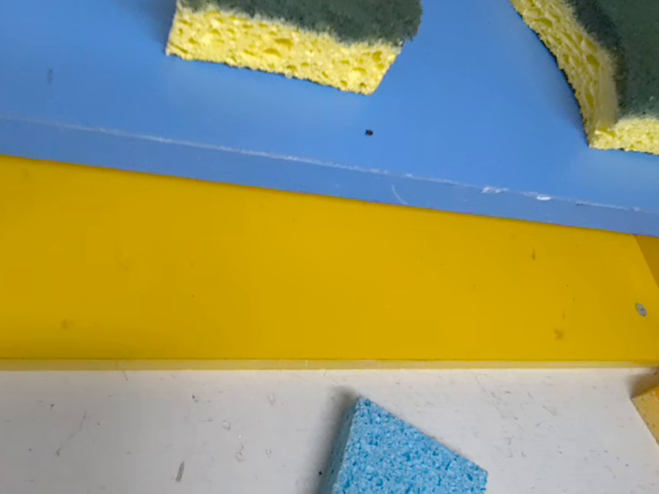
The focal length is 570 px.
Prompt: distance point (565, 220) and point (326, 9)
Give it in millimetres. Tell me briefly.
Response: About 110 mm apart.

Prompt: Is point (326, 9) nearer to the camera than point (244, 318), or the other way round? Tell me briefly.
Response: Point (326, 9) sits closer.

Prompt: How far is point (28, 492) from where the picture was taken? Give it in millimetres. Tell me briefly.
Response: Somewhere near 201 mm.

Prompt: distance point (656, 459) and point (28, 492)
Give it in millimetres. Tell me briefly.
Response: They're about 365 mm apart.

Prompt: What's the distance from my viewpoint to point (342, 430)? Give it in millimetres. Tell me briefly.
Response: Around 273 mm.

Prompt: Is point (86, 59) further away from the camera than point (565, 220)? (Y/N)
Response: N

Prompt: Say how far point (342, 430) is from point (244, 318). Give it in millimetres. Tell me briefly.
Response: 69 mm

